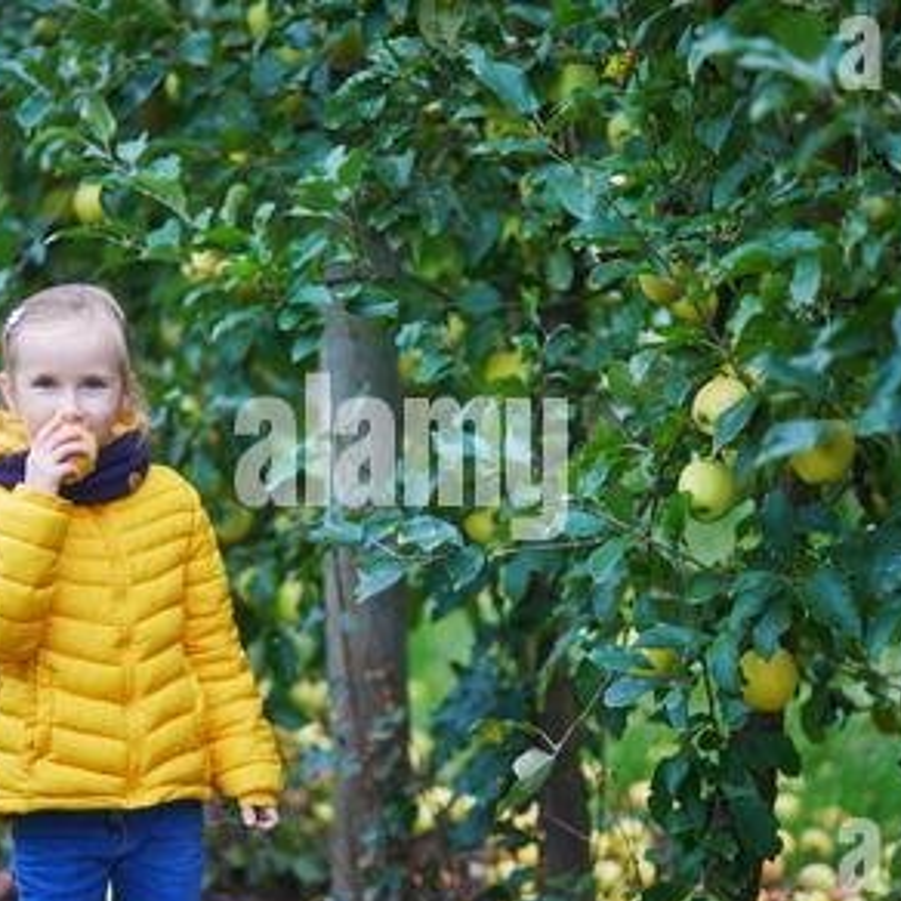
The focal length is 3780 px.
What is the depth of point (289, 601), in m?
7.428
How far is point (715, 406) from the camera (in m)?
3.848
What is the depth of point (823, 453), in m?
3.590
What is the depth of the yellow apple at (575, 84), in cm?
523.3
